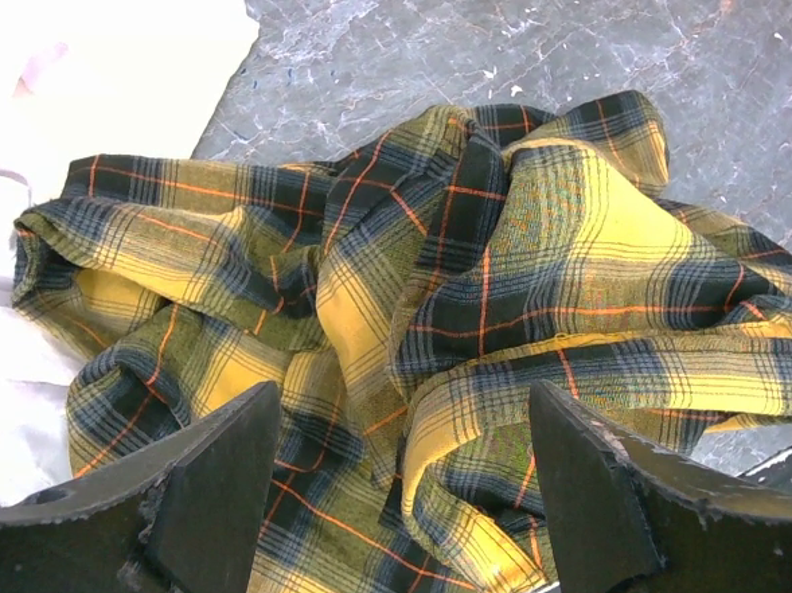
[request] Could the gripper sweep through the whole right half of the photo and hit the part of the fabric located at (62, 93)?
[reply] No.
[request] If one sentence says the fabric located at (62, 93) is not left of centre and another says the fabric located at (62, 93) is not right of centre, which sentence is wrong, the second or the first?
[reply] The first.
